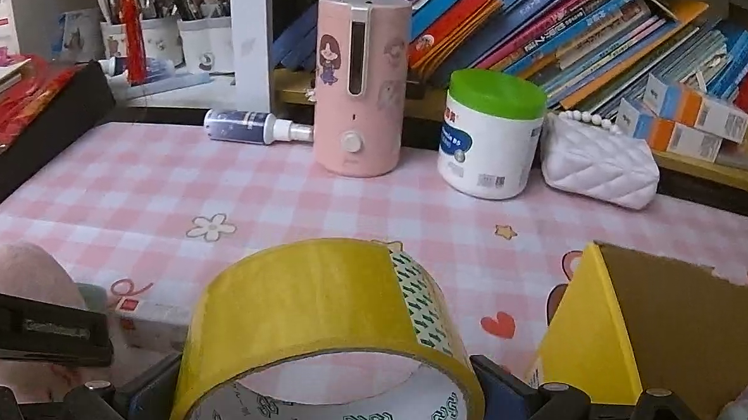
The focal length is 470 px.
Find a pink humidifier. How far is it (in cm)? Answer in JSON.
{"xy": [361, 95], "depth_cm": 38.4}
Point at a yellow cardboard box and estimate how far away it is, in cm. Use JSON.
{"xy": [593, 320], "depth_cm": 15.9}
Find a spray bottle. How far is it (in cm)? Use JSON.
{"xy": [255, 124], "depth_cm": 46.7}
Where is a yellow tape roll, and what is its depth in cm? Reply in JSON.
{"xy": [328, 333], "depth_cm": 9.5}
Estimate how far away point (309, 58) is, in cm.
53.6
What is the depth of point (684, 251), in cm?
36.4
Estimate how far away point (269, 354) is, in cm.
9.4
